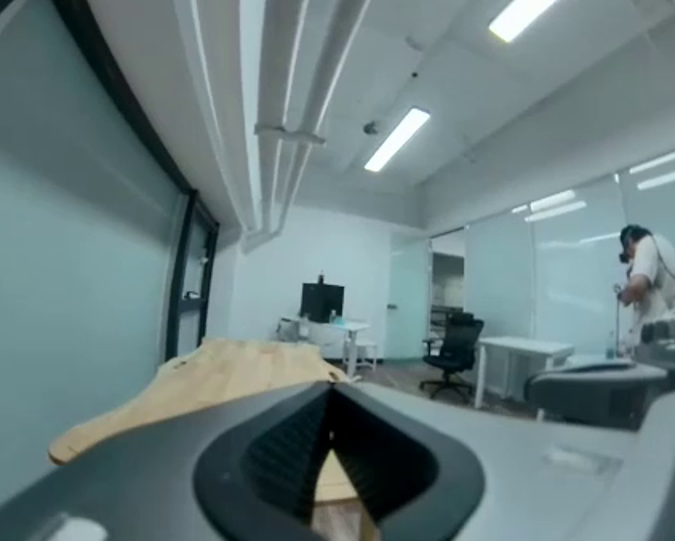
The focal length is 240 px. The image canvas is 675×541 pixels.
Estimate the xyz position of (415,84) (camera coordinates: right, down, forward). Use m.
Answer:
(0.876, -2.052, 2.214)

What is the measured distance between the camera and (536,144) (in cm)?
234.8

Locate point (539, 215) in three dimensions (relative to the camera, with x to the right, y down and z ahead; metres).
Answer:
(2.456, -0.654, 2.422)

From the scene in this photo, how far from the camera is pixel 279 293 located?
11.731 ft

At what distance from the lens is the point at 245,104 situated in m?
1.077

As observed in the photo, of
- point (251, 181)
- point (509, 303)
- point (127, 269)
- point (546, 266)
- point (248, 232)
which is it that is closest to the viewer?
point (127, 269)

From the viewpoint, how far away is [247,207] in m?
2.565

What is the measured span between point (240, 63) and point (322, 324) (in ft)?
8.414

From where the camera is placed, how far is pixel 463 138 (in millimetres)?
3024

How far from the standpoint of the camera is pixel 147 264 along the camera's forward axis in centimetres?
119.1

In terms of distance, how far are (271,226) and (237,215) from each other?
3.814 ft

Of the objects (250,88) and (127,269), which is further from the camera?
(250,88)

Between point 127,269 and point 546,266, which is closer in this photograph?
point 127,269

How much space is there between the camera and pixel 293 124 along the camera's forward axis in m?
2.865

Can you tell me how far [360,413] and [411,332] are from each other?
4.453 meters

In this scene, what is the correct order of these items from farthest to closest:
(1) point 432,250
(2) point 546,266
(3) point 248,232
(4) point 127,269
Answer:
(1) point 432,250, (3) point 248,232, (2) point 546,266, (4) point 127,269

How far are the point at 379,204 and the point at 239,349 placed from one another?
3674mm

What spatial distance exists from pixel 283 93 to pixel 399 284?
144.43 inches

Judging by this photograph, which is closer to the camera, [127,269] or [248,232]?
[127,269]

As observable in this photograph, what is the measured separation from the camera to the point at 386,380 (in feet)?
10.392

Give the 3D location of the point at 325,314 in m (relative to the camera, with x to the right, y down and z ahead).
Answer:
(-0.144, 0.536, 2.906)

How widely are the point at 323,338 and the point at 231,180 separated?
2.727 m

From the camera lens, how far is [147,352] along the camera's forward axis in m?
1.246
